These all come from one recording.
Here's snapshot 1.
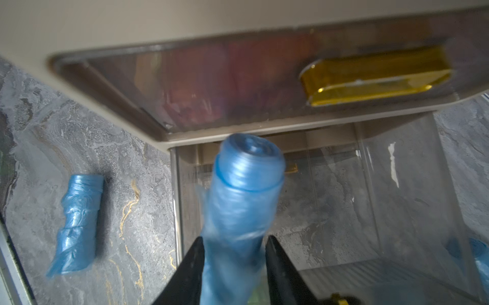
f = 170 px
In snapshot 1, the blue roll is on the left.
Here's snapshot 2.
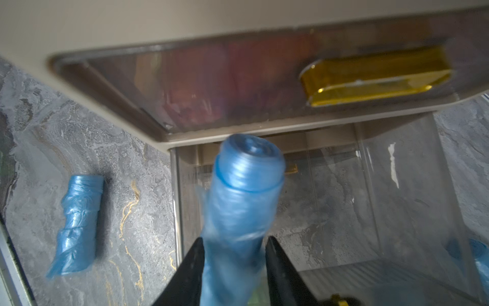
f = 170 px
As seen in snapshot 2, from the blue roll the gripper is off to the right.
